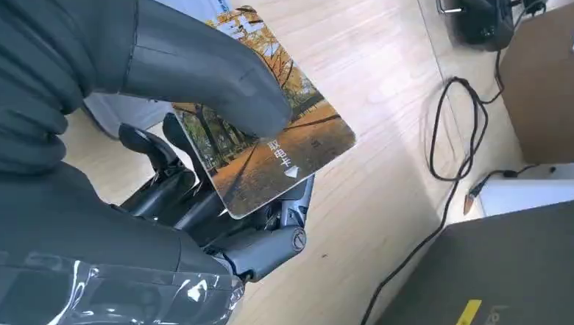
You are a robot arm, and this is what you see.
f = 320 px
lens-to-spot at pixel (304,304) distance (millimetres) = 308
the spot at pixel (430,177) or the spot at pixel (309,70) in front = spot at pixel (309,70)
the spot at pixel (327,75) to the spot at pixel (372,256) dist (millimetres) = 214
